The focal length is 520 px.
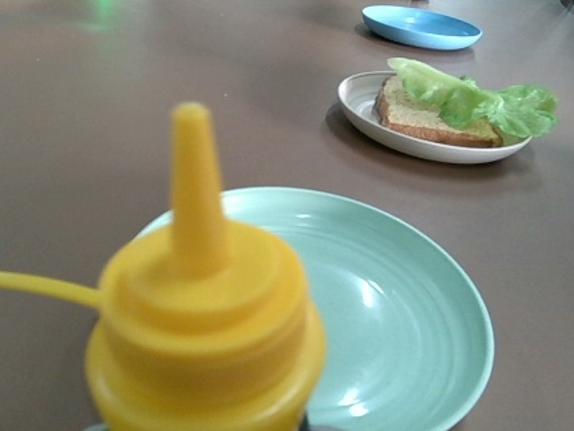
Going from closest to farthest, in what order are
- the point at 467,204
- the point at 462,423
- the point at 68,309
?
1. the point at 462,423
2. the point at 68,309
3. the point at 467,204

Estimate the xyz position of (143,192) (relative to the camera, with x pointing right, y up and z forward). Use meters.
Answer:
(-0.106, 0.017, 0.380)

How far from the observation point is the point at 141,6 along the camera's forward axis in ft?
2.688

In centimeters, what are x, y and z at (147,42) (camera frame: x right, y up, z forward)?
(-18.3, 22.7, 67.0)

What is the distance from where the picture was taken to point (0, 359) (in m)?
0.242

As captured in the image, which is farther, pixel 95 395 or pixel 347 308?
pixel 347 308

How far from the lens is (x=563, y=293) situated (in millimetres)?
349

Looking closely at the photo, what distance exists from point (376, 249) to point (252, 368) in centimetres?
26.4

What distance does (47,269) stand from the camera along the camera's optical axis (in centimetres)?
29.8

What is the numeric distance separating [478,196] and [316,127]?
6.59 inches

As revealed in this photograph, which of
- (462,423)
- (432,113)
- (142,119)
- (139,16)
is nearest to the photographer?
(462,423)

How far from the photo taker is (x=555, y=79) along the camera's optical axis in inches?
30.39

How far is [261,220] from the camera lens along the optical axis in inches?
13.57

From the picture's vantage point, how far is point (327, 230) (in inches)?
13.68

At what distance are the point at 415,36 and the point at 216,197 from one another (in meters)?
0.791

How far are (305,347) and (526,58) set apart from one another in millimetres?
901

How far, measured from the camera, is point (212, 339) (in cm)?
7.8

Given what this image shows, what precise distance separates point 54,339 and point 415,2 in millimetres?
1094

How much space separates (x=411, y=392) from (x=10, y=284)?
0.217m

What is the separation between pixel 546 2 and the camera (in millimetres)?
1366

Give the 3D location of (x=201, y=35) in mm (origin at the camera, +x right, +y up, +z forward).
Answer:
(-121, 253, 723)

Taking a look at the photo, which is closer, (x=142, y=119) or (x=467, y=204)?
(x=467, y=204)

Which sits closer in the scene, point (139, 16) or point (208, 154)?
point (208, 154)
